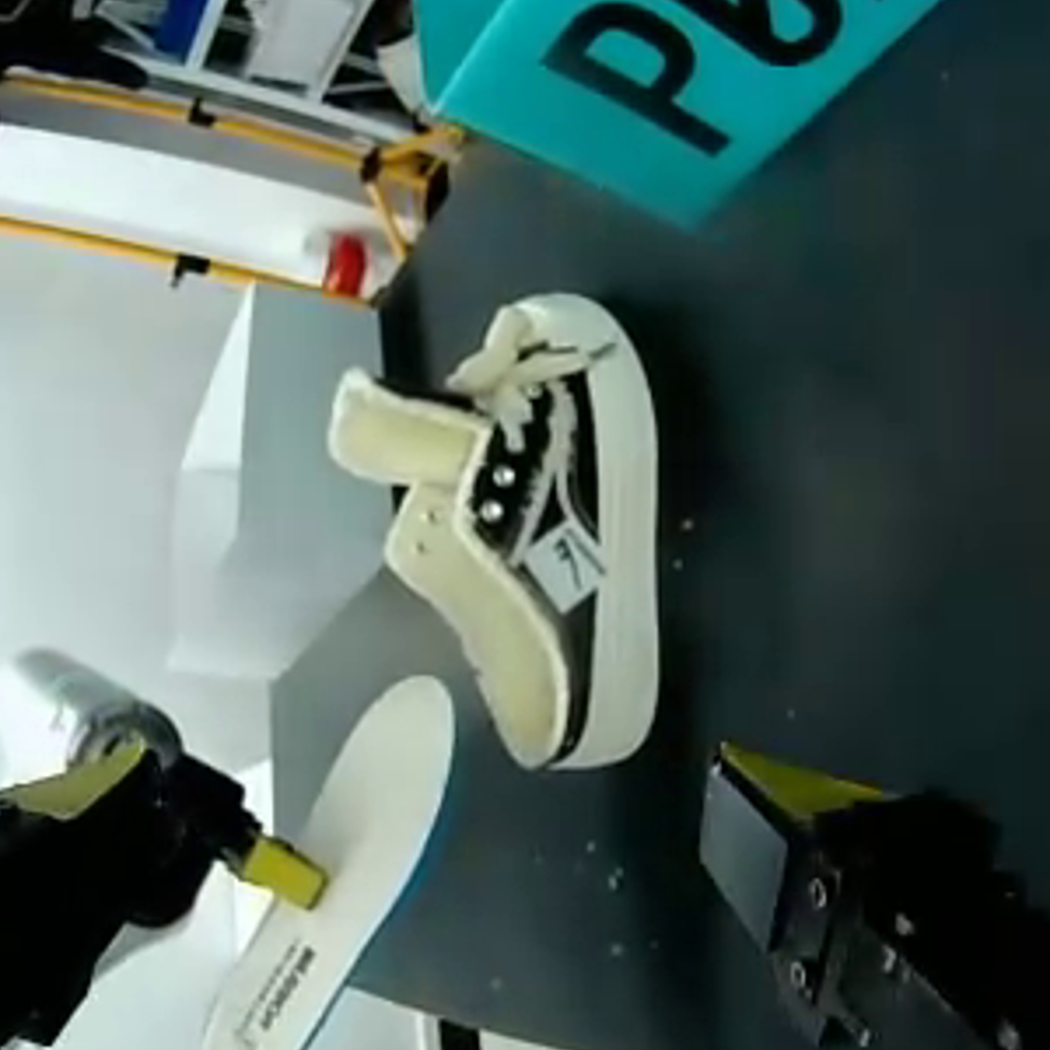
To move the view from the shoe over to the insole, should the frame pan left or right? left
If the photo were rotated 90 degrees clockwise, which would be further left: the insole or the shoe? the insole
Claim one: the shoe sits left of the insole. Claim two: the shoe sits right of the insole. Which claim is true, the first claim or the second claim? the second claim
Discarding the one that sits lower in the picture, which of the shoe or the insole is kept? the shoe
